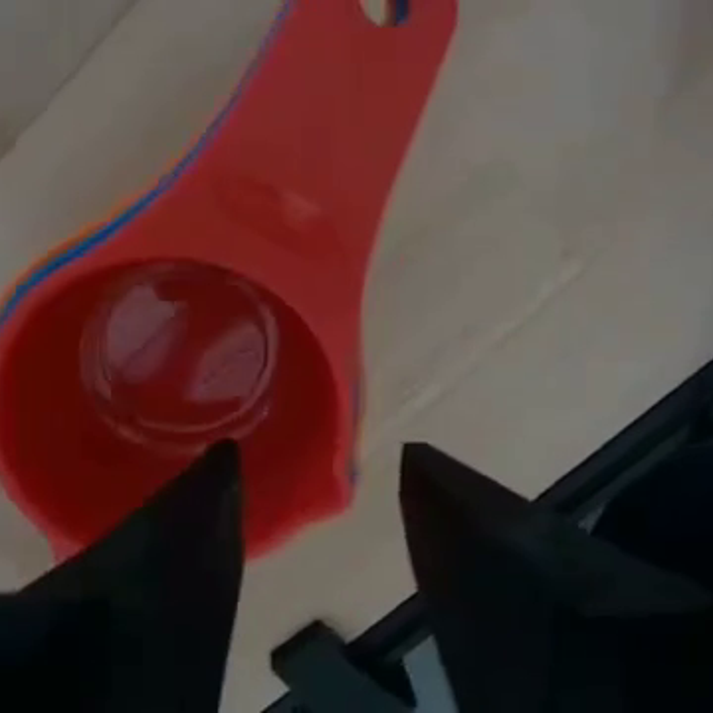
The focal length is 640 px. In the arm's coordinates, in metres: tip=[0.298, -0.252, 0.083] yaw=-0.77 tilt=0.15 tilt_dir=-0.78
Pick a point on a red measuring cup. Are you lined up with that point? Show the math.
Red measuring cup: at (175, 337)
Going straight down, the gripper lands at: (298, 402)
Error right in the picture ≈ -0.026 m
Error up in the picture ≈ 0.010 m
Picture right, in the arm's axes = (cos(yaw), sin(yaw)) = (cos(-0.77), sin(-0.77)) = (0.718, -0.696)
Picture up, in the arm's axes = (-sin(yaw), cos(yaw)) = (0.696, 0.718)
Move = error right × picture right + error up × picture up = -0.026 × (0.718, -0.696) + 0.010 × (0.696, 0.718) = (-0.012, 0.025) m
Goal = tip + move = (0.298, -0.252) + (-0.012, 0.025) = (0.286, -0.227) m
Distance to move = √((-0.012)² + 0.025²) = 0.028 m
Lined up (within 0.02 m)? 0.028 ≥ 0.02, so no
